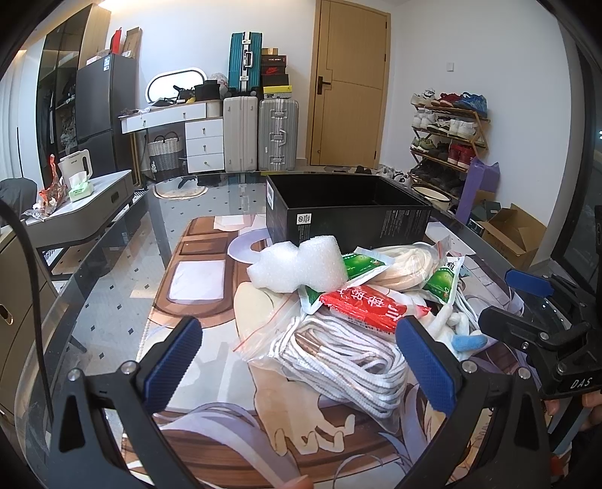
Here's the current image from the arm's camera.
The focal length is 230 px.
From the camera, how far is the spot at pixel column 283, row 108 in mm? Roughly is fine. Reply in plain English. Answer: About 1690 mm.
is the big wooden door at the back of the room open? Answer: no, it's shut.
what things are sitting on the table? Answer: a black box, a bundle of white cord, white foam pieces, red and green packets and a printed mat
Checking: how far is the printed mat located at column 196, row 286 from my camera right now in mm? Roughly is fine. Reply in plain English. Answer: Maybe 211 mm.
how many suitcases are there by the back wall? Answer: three suitcases
